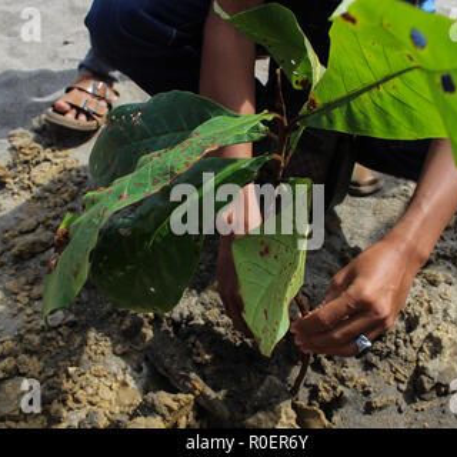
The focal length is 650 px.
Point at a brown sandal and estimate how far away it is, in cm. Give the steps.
Pixel: (84, 104)
Endpoints: (52, 123), (116, 90)
Span in the image = √((116 − 52)² + (123 − 90)²) = 72 px
True span ≈ 14.7 cm
Distance = focal length × true span / span in the image = 650 × 14.7 / 72 = 132.7 cm
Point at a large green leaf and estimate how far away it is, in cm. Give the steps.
Pixel: (136, 193)
Endpoints: (44, 279), (264, 113)
Span in the image = √((264 − 44)² + (279 − 113)²) = 276 px
True span ≈ 26.1 cm
Distance = focal length × true span / span in the image = 650 × 26.1 / 276 = 61.5 cm
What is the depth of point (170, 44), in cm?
107.1
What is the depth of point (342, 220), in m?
1.20
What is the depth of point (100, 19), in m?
1.11
